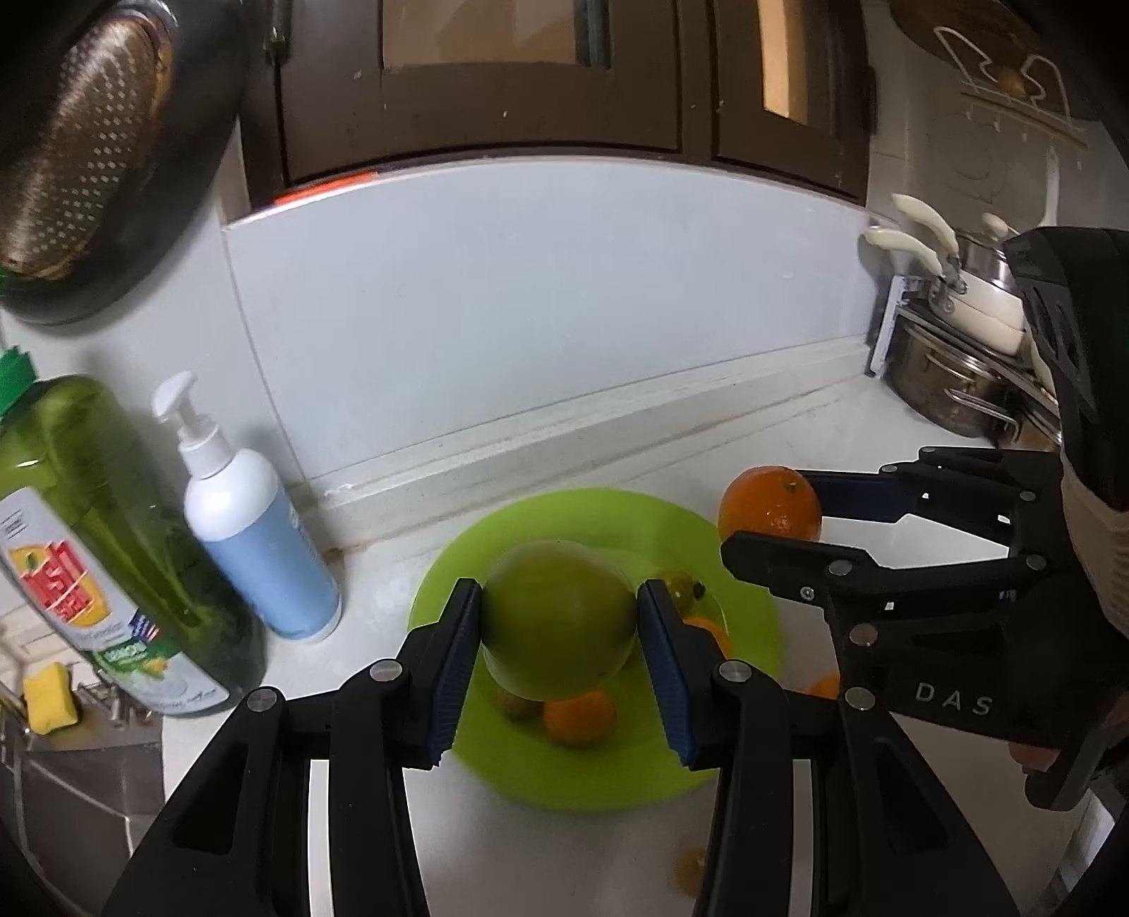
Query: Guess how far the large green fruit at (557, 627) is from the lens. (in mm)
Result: 101 mm
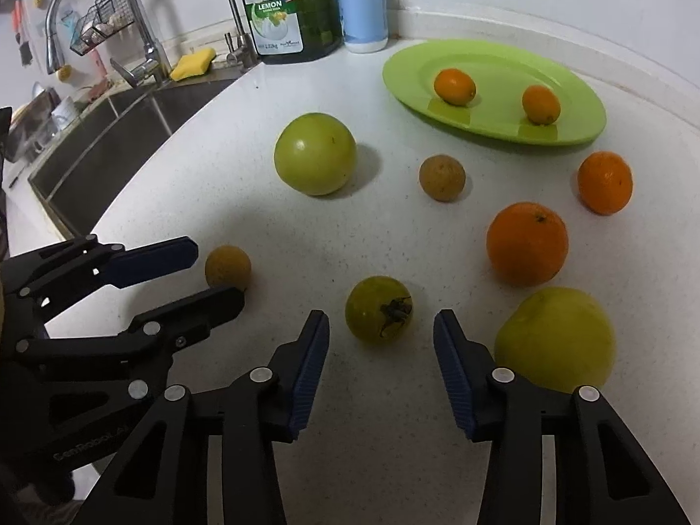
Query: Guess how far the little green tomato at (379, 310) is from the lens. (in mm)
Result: 116 mm
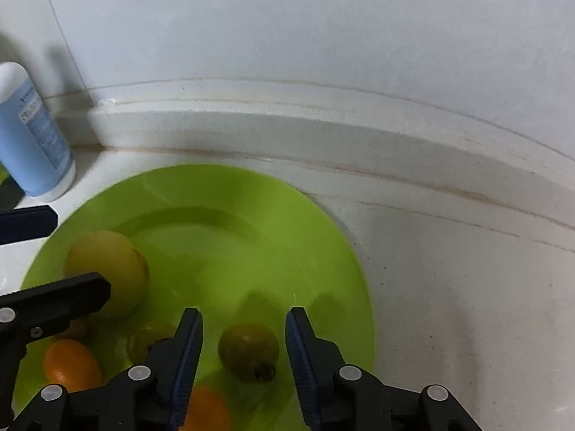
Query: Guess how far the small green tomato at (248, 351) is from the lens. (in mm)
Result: 127 mm
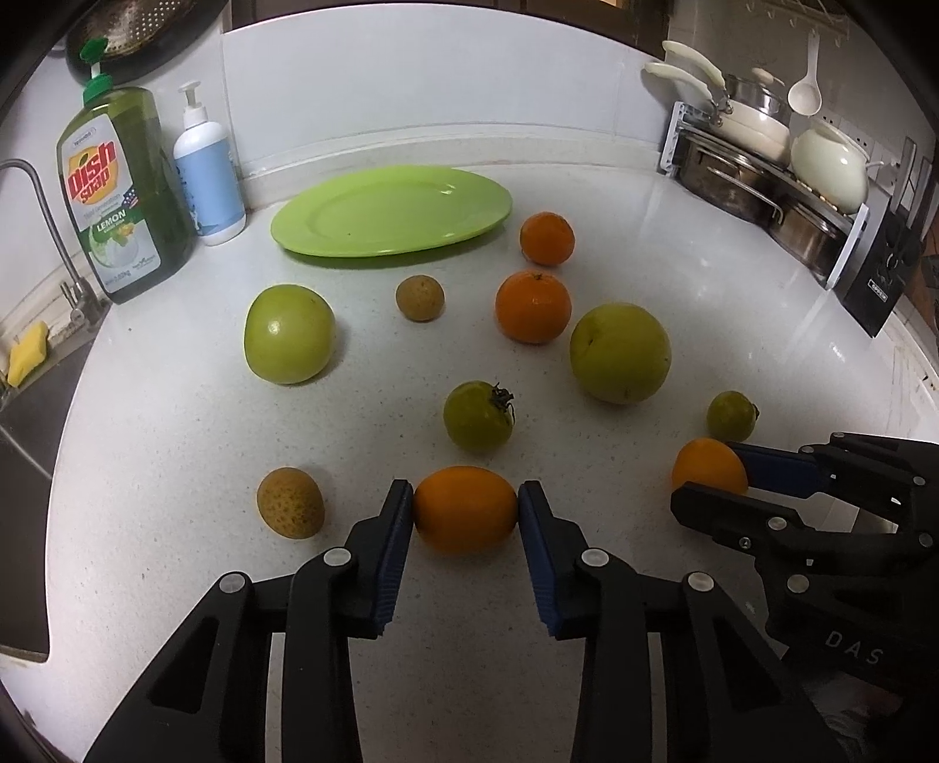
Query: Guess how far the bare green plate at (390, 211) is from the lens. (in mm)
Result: 300 mm
